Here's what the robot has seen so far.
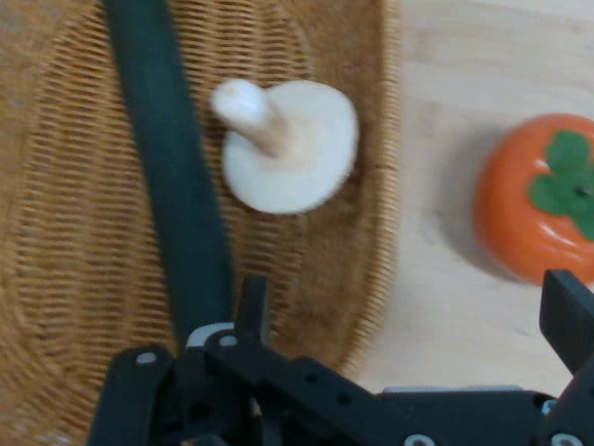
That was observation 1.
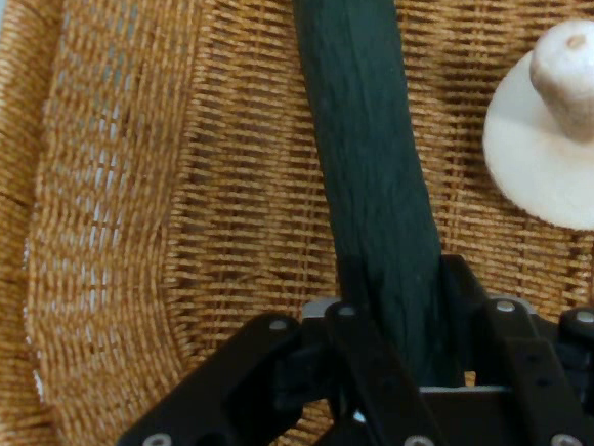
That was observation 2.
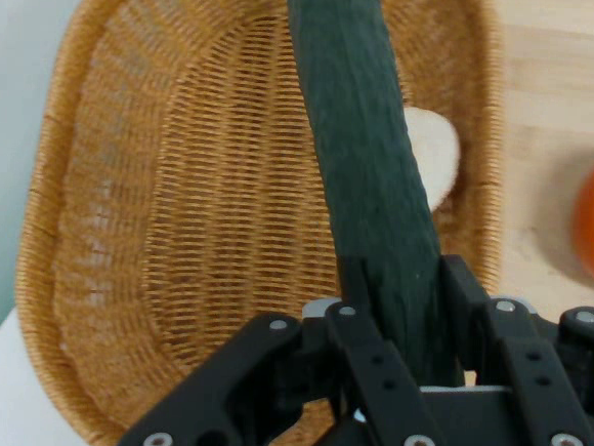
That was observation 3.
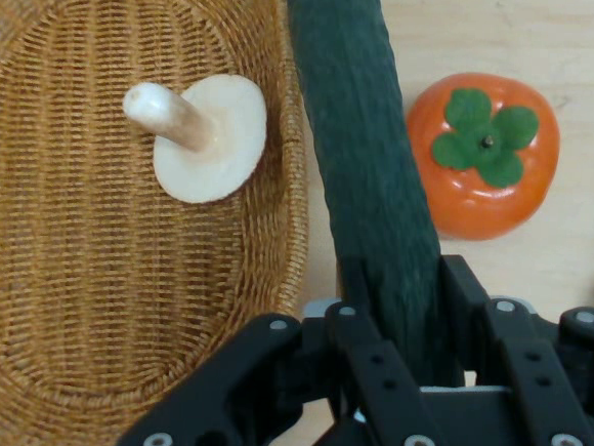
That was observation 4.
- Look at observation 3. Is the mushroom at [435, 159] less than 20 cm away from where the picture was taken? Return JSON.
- {"value": false}
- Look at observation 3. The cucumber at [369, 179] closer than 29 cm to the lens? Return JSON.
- {"value": true}
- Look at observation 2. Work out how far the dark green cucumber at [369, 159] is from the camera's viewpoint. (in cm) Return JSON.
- {"value_cm": 19.0}
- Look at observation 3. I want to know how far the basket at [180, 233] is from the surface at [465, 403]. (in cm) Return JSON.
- {"value_cm": 30.9}
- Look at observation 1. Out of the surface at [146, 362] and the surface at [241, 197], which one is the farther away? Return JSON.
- {"value": "surface at [241, 197]"}
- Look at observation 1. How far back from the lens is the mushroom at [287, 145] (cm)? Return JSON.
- {"value_cm": 31.2}
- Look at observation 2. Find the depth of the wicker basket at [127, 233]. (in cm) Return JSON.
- {"value_cm": 25.1}
